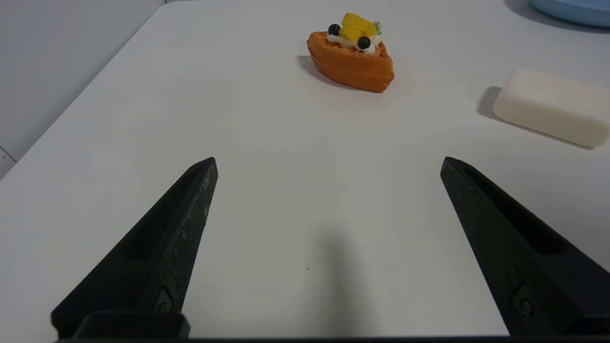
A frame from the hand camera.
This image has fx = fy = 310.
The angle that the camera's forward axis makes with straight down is 43°.
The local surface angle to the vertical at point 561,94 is 89°.
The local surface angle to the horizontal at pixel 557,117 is 87°.
